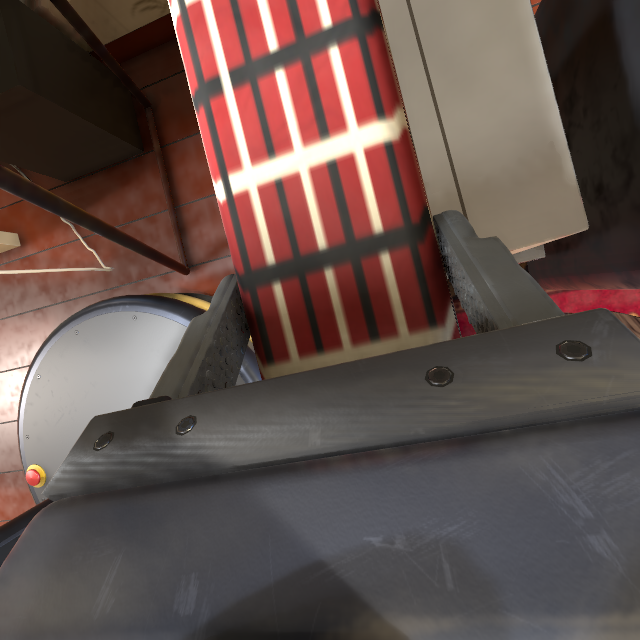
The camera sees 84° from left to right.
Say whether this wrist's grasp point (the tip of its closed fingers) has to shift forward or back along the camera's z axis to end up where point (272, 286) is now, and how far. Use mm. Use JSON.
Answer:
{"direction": "back", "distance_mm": 20}

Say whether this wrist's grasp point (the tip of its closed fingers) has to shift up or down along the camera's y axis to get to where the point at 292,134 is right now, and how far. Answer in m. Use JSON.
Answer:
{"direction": "up", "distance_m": 0.044}

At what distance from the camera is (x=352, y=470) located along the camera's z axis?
51mm

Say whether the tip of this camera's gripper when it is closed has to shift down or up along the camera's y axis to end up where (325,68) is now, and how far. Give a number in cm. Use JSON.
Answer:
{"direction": "up", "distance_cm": 6.5}

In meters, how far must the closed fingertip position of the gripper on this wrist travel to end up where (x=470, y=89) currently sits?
0.16

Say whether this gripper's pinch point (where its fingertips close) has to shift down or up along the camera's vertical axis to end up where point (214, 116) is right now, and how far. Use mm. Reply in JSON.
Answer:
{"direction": "up", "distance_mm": 54}

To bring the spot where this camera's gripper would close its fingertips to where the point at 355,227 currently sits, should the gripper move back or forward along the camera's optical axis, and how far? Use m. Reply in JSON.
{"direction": "back", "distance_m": 0.028}

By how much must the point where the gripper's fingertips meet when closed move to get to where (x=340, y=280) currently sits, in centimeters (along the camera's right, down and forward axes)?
(0.0, 1.0, -2.6)

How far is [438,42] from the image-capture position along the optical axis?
0.723 feet

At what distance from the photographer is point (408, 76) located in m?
0.23

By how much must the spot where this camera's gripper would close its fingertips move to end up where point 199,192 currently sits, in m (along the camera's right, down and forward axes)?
(-0.299, -0.284, 0.696)

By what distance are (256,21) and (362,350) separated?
127 mm

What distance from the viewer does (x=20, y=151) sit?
2.510 feet

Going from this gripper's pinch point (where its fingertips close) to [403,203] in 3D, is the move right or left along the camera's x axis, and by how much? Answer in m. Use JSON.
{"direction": "right", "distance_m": 0.022}

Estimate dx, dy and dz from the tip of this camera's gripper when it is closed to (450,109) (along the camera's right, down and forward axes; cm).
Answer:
(7.5, -10.9, 6.8)

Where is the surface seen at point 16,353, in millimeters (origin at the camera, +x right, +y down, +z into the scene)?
(-882, 97, 1021)

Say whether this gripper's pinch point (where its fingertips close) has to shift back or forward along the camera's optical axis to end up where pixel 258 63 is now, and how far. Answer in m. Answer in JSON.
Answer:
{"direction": "back", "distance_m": 0.024}

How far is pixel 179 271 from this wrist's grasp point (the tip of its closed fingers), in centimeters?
74.4

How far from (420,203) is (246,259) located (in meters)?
0.07

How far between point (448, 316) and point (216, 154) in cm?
10.8
